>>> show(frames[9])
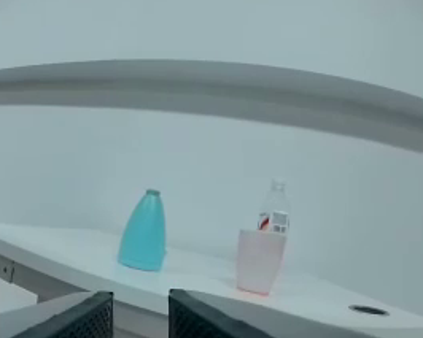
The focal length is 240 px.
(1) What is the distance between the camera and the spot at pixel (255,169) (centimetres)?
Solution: 99 centimetres
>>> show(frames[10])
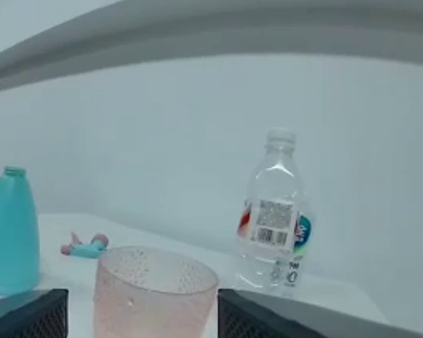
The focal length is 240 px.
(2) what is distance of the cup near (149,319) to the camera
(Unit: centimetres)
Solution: 11 centimetres
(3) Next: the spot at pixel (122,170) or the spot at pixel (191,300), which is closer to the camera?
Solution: the spot at pixel (191,300)
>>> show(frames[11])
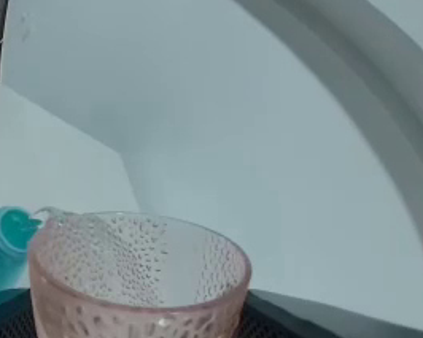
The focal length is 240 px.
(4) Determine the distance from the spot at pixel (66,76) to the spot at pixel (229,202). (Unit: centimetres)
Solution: 93 centimetres
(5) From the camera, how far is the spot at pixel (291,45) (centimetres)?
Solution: 70 centimetres
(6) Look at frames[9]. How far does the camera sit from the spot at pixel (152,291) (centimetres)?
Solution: 27 centimetres
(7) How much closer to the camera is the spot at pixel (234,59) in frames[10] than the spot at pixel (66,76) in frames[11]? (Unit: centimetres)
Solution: 21 centimetres
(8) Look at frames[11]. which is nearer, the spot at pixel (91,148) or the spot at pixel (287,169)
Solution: the spot at pixel (91,148)
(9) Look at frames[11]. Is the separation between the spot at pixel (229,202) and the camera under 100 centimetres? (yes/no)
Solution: yes
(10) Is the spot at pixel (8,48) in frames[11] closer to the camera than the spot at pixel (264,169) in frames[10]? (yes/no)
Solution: no
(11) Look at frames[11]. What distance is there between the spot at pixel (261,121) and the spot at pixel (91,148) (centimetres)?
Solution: 44 centimetres
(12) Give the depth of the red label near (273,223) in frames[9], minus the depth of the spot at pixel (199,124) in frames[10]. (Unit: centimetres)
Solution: -19 centimetres
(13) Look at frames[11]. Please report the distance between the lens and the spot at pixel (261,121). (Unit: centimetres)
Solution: 65 centimetres
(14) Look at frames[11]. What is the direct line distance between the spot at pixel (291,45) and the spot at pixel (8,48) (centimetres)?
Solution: 187 centimetres
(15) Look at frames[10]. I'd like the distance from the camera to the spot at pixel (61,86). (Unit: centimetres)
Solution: 94 centimetres
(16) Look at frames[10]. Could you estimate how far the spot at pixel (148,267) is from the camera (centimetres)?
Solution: 17 centimetres
